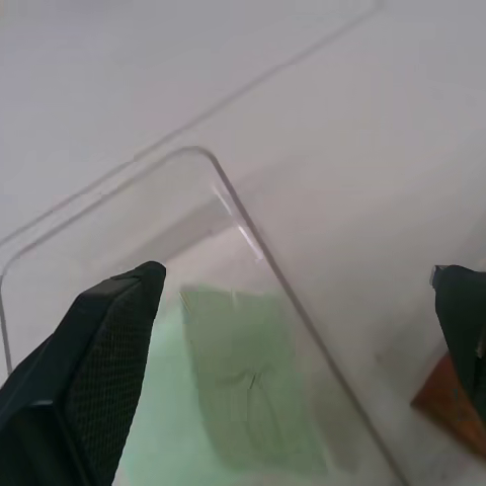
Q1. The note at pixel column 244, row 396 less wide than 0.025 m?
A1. no

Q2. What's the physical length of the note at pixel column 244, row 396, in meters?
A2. 0.076

